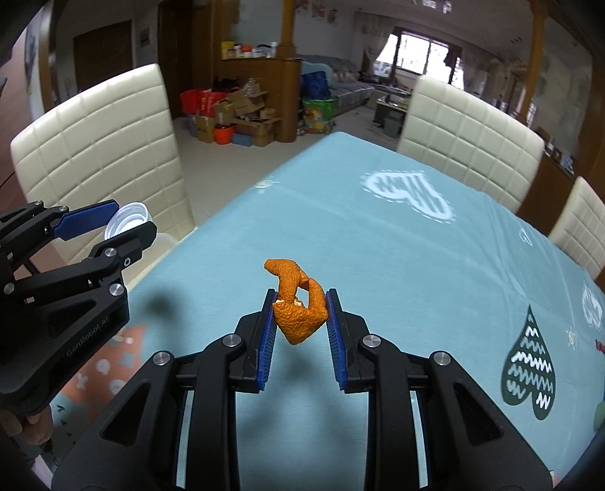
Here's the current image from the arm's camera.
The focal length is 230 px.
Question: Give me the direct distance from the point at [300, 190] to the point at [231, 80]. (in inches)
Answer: 90.1

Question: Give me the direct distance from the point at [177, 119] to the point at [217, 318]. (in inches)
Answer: 140.5

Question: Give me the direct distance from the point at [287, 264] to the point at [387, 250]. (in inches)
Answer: 6.9

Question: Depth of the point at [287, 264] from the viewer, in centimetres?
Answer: 12.5

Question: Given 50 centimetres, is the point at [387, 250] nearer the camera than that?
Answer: yes

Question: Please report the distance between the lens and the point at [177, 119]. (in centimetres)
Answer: 270.3

